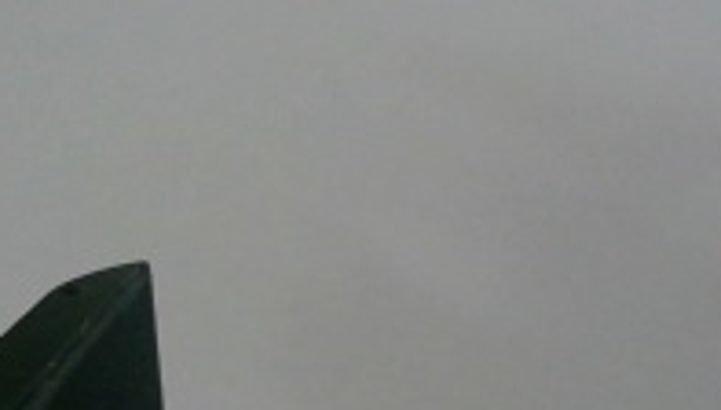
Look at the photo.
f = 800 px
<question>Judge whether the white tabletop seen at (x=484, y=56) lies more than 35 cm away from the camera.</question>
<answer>no</answer>
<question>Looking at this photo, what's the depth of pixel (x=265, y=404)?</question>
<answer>19.3 cm</answer>
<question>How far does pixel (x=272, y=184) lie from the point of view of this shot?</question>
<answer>23.1 cm</answer>
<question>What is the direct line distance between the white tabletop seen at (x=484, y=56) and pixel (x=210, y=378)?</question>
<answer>12.6 cm</answer>
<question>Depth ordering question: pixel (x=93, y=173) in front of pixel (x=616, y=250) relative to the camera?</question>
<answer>no</answer>
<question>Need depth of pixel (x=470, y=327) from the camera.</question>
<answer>19.5 cm</answer>
